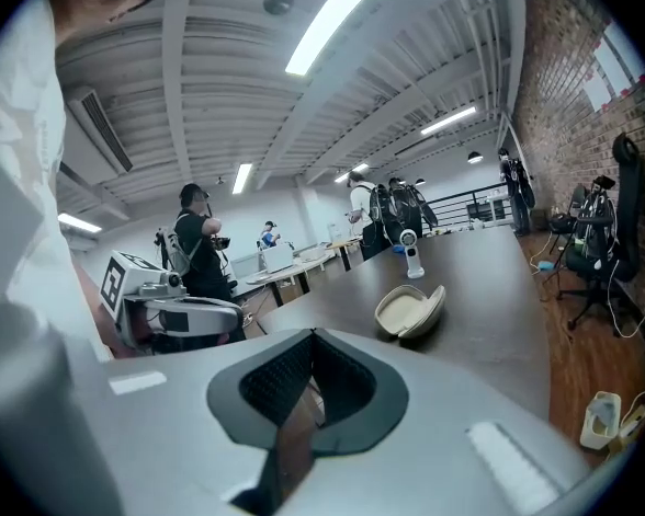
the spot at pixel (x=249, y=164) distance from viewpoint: 234 cm
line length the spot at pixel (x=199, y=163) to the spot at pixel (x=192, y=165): 14 cm
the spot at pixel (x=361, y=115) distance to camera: 260 cm
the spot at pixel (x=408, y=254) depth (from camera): 60 cm
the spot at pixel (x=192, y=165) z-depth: 242 cm
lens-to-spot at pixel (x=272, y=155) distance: 300 cm
